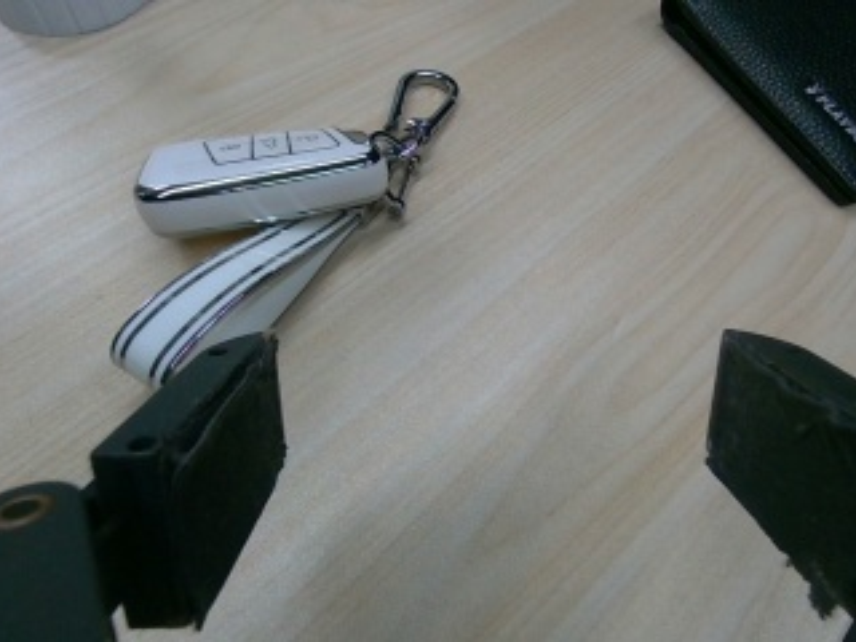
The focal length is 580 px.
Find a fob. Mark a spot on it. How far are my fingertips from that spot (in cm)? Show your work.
Where the fingertips would meet: at (501, 359), depth ≈ 11.4 cm
Fob: at (242, 180), depth ≈ 15.2 cm
Ahead = object depth - fingertip depth = 15.2 - 11.4 = 3.8 cm
Right of the fingertips ≈ -6.5 cm
Down from the fingertips ≈ -4.5 cm
Total distance = √(ahead² + right² + down²) = √(3.8² + (-6.5)² + (-4.5)²) = 8.8 cm
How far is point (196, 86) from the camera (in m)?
0.208
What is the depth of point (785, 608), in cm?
12.4
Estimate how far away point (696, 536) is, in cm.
13.1
